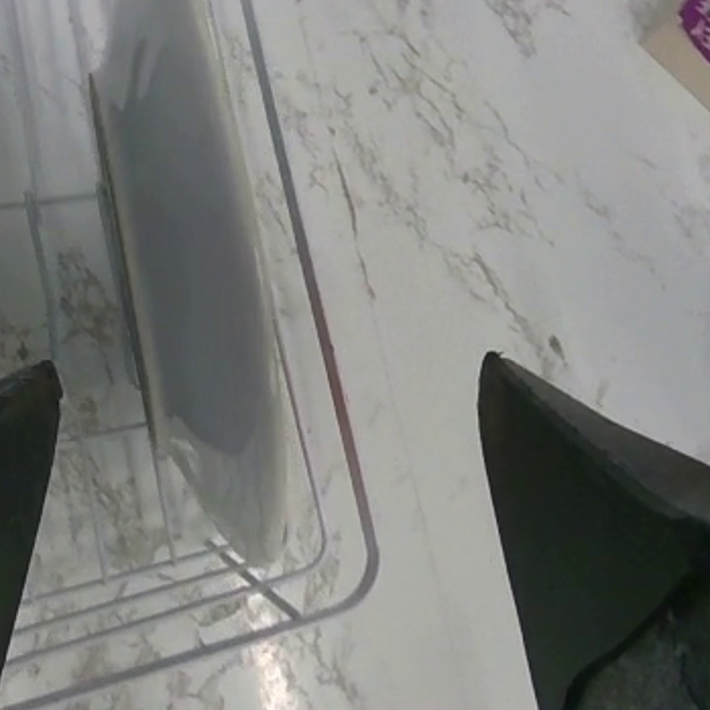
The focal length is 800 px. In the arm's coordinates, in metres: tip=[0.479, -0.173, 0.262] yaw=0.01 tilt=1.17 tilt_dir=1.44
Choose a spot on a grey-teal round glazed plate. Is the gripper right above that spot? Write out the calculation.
Grey-teal round glazed plate: pixel (173, 171)
Spot straight below the gripper: (194, 415)
Gap right in the picture ≈ -0.012 m
Gap up in the picture ≈ 0.056 m
Picture right, in the arm's axes = (cos(yaw), sin(yaw)) = (cos(0.01), sin(0.01)) = (1.000, 0.010)
Picture up, in the arm's axes = (-sin(yaw), cos(yaw)) = (-0.010, 1.000)
Move = gap right * picture right + gap up * picture up = -0.012 * (1.000, 0.010) + 0.056 * (-0.010, 1.000) = (-0.013, 0.056) m
Target = tip + move = (0.479, -0.173) + (-0.013, 0.056) = (0.466, -0.117) m
Distance to move = sqrt((-0.013)^2 + 0.056^2) = 0.057 m
Lined up (within 0.02 m)? 0.057 >= 0.02, so no
